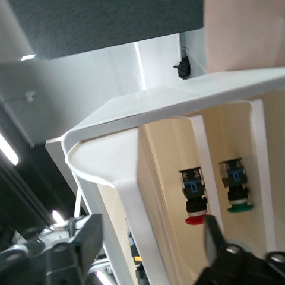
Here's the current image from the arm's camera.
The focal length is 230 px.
the red button at (193, 202) L/R of the jaws:
Right
jaw tip to the green button at (237, 190) distance:
21.5 centimetres
forward TCP travel left to the red button at (193, 202):
16.0 centimetres
